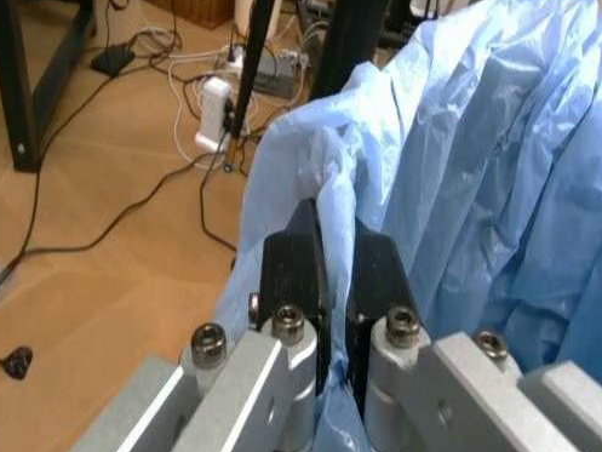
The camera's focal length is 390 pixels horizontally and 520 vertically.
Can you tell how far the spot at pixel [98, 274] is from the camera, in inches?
34.4 inches
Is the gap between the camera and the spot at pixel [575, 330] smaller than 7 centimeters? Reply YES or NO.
NO
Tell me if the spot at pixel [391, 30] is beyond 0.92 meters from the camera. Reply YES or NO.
YES
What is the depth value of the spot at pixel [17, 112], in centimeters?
91.3 centimeters
